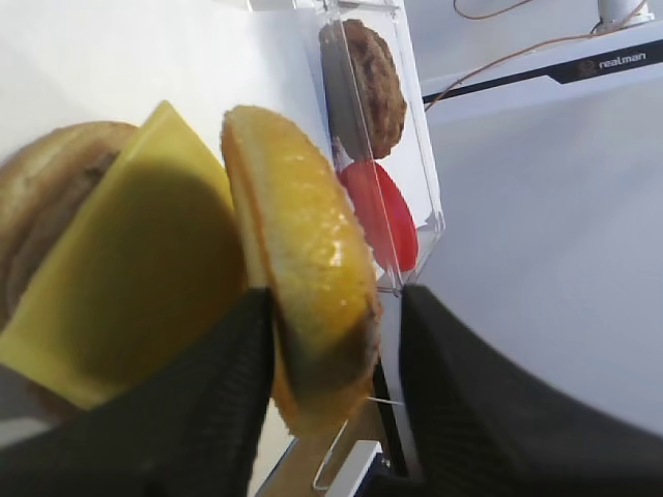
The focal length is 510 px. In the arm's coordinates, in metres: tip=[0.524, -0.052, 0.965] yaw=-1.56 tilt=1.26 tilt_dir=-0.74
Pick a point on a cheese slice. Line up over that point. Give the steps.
Cheese slice: at (143, 271)
Where the gripper would land: (337, 342)
Error right in the picture ≈ -0.007 m
Error up in the picture ≈ 0.024 m
Picture right, in the arm's axes = (cos(yaw), sin(yaw)) = (cos(-1.56), sin(-1.56)) = (0.011, -1.000)
Picture up, in the arm's axes = (-sin(yaw), cos(yaw)) = (1.000, 0.011)
Move = error right × picture right + error up × picture up = -0.007 × (0.011, -1.000) + 0.024 × (1.000, 0.011) = (0.024, 0.007) m
Goal = tip + move = (0.524, -0.052) + (0.024, 0.007) = (0.548, -0.045) m
Distance to move = √(0.024² + 0.007²) = 0.025 m
Lined up before moving (within 0.02 m)? 0.025 ≥ 0.02, so no
